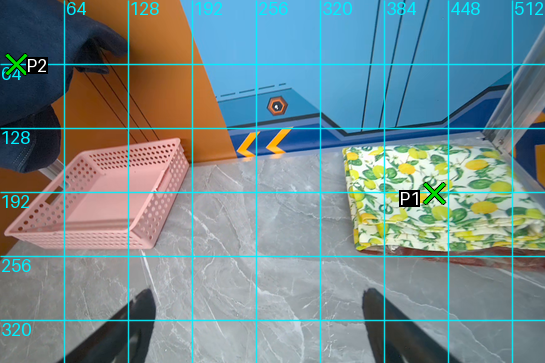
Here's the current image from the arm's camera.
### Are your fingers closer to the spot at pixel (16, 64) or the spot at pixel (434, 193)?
the spot at pixel (434, 193)

